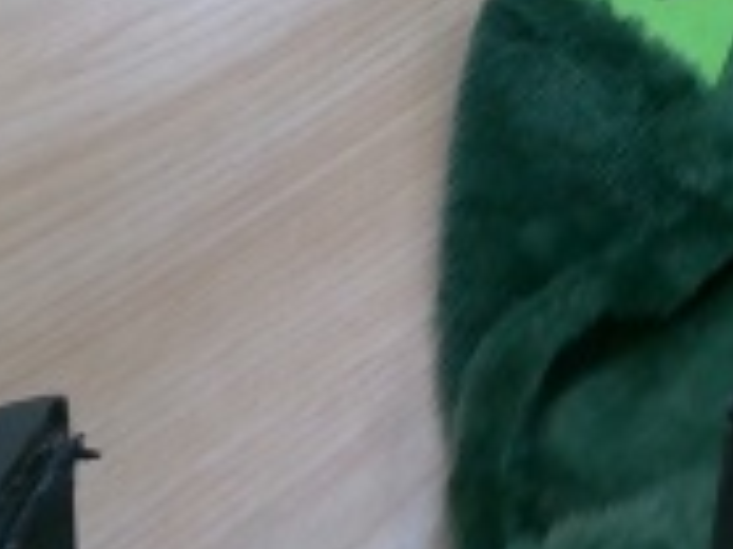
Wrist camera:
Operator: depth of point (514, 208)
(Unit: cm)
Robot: 17.9
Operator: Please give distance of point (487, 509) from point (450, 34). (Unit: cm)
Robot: 9.8
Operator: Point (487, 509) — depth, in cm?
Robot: 15.0
